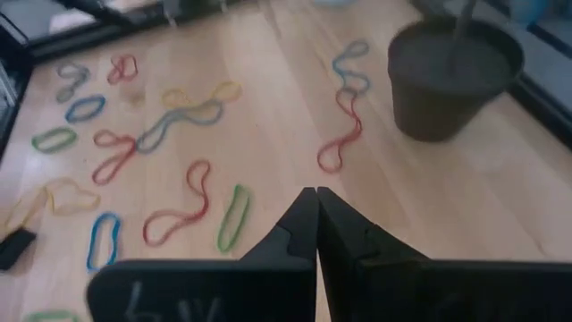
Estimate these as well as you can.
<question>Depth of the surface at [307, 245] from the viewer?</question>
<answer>Approximately 6.4 centimeters.</answer>
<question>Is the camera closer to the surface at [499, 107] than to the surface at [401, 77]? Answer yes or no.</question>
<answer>No.</answer>
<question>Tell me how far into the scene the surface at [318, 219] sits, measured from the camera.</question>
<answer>Approximately 8.4 centimeters.</answer>
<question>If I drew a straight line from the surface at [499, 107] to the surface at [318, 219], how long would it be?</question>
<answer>Approximately 38.3 centimeters.</answer>
